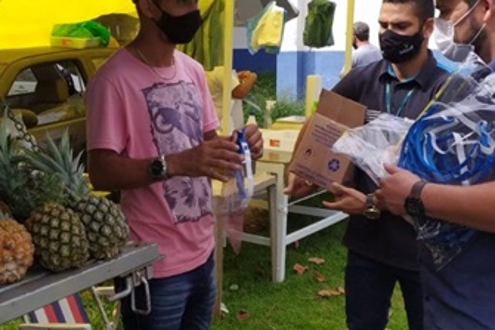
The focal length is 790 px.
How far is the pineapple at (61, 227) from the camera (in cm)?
232.8
